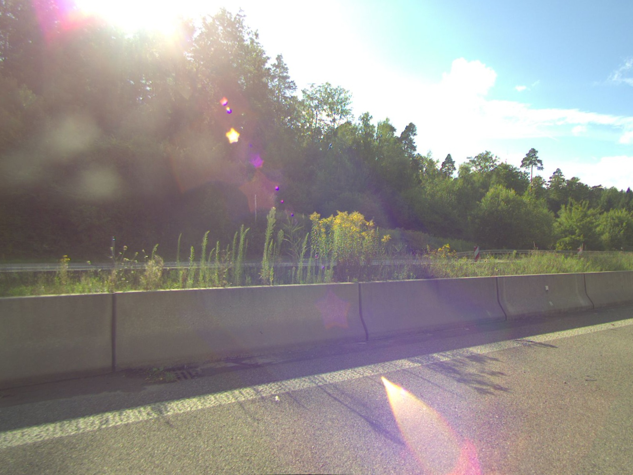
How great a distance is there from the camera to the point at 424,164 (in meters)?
64.8

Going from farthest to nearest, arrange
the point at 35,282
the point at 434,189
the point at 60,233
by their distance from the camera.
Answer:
the point at 434,189
the point at 60,233
the point at 35,282

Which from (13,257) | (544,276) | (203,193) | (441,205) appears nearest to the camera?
(544,276)

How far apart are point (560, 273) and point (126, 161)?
25090 millimetres

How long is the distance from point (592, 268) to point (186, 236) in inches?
888

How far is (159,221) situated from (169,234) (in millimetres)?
1619

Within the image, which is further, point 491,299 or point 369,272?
point 491,299

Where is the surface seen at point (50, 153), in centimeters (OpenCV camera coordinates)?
(-1528, -461, 2207)

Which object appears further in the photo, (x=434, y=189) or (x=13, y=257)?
(x=434, y=189)

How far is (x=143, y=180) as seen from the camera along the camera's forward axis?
25598 mm

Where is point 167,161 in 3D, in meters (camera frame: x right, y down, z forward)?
(-10.27, -5.00, 26.56)

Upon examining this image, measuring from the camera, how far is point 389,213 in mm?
61362

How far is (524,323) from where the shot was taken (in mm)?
7166

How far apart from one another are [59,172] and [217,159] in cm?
1036

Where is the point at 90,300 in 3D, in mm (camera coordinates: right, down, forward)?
(-2514, 673, 4276)

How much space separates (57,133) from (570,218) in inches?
2430

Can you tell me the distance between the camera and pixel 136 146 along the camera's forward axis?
2706 centimetres

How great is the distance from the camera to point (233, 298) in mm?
5136

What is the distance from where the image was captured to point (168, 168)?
1040 inches

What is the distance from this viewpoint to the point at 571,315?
822 centimetres

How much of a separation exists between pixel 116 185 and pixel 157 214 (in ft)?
9.79

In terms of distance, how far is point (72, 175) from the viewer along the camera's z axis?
23536mm

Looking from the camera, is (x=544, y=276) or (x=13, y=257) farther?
(x=13, y=257)
